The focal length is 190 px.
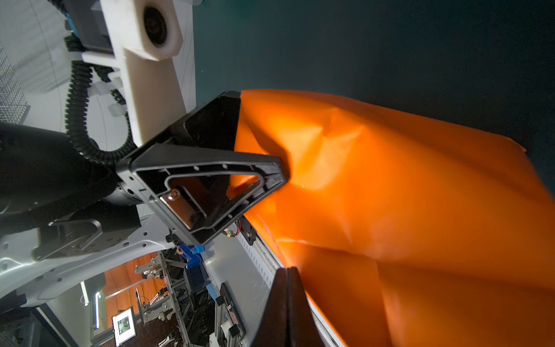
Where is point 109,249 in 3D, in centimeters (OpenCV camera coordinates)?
(-28.8, 12.6, 31.6)

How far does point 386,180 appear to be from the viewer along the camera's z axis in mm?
67

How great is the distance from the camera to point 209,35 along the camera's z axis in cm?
44.4

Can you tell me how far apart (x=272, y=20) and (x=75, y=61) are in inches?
9.29

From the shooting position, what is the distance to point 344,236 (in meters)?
0.081

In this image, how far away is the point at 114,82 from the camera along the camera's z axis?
0.426 feet

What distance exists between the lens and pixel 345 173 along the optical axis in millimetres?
76

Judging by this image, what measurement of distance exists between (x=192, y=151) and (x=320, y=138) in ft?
0.239

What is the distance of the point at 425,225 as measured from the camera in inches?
2.50

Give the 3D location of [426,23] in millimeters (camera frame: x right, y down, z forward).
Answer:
(109, -105, 151)

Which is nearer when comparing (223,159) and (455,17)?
(223,159)

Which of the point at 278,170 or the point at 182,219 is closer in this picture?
the point at 278,170

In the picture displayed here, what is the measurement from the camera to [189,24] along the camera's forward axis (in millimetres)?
498

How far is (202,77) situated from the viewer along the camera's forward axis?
0.516 m

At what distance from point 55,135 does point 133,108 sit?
0.209ft

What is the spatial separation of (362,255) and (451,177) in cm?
4.1

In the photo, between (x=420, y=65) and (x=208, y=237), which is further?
(x=420, y=65)
